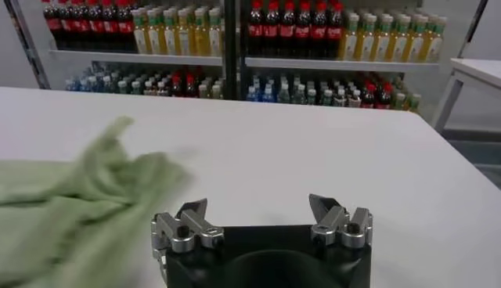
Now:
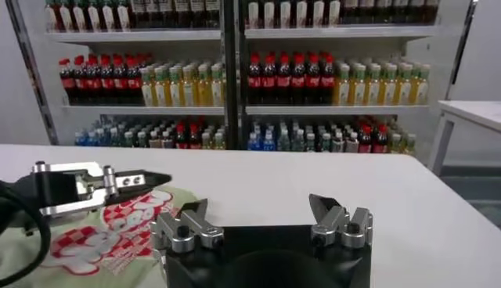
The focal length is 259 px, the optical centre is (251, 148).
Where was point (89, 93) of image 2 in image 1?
[78, 36]
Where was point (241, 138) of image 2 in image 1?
[239, 94]
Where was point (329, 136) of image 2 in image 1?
[330, 93]
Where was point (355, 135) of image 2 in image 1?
[358, 92]
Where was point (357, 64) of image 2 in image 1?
[367, 14]
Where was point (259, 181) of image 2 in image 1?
[253, 133]
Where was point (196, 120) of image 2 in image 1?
[193, 71]
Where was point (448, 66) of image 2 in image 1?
[466, 21]
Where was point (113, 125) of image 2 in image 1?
[106, 73]
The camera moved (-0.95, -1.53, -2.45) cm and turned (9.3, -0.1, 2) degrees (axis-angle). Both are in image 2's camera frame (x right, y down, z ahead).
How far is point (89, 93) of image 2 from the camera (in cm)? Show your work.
Same point in image 1: (78, 36)
Lens distortion: small
Corrected for the turn = (78, 36) rotated by (-9.3, 0.1, -2) degrees = (85, 89)
Disparity in x = 85 - 89 = -4 px, too small to triangulate
Depth by eye ≈ 133.6 cm
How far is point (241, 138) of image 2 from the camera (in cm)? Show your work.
Same point in image 1: (239, 94)
Lens distortion: small
Corrected for the turn = (239, 94) rotated by (-9.3, 0.1, -2) degrees = (239, 137)
Disparity in x = 239 - 241 = -2 px, too small to triangulate
Depth by eye ≈ 128.7 cm
